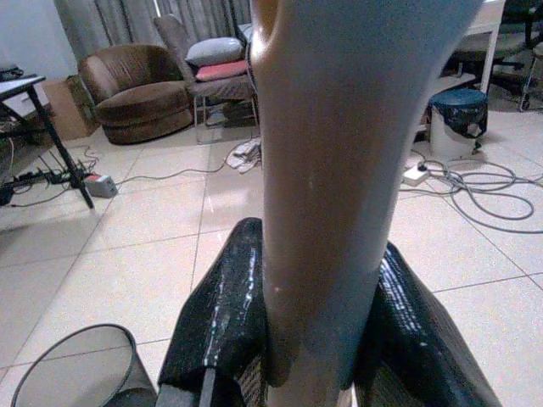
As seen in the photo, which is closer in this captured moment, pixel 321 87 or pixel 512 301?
pixel 321 87

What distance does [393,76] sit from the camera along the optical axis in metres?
0.048

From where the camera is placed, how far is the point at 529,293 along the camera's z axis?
0.953m

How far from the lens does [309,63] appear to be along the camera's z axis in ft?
0.155

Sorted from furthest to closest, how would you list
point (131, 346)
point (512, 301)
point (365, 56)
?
point (512, 301), point (131, 346), point (365, 56)

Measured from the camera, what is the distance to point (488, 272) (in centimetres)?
102.9

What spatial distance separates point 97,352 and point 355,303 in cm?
89.0

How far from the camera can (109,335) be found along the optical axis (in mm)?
741

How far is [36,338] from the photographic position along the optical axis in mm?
1072

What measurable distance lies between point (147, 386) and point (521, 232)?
1.199 metres

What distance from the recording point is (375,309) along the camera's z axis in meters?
0.062

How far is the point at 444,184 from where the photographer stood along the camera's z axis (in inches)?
56.33

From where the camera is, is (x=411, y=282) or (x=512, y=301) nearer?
(x=411, y=282)

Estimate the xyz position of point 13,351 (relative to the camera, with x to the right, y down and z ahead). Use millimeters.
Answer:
(-786, 442, 1043)

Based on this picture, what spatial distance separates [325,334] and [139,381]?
2.530 ft

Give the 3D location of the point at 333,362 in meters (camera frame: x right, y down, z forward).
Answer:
(0.011, 0.028, 0.062)

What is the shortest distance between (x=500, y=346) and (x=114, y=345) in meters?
0.916
